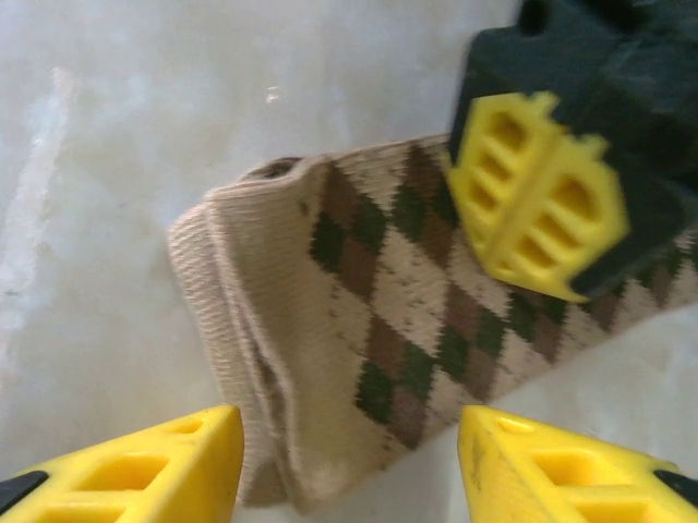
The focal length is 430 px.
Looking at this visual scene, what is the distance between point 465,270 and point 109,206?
3.88 inches

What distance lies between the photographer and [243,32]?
11.8cm

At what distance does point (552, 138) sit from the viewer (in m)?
0.078

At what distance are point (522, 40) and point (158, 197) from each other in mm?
88

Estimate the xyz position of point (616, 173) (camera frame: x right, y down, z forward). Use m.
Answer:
(0.044, -0.015, 0.070)

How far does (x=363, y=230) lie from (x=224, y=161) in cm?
4.2

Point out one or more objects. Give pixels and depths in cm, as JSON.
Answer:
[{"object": "argyle sock", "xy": [404, 317], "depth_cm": 12.3}]

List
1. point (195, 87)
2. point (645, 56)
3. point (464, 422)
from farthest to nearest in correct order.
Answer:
point (195, 87), point (464, 422), point (645, 56)

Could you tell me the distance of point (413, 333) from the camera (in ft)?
0.407

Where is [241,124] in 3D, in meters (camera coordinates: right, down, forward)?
(-0.029, -0.038, 0.116)

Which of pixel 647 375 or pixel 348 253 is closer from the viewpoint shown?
pixel 348 253

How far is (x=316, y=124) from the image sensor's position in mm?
123

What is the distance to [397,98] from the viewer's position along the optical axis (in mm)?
132

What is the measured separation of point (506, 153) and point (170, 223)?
81 mm

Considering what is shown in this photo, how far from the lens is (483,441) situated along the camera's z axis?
0.079 meters

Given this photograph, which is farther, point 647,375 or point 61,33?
point 647,375

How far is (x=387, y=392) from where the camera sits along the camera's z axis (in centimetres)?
11.9

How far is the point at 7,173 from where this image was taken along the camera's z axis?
0.097 meters
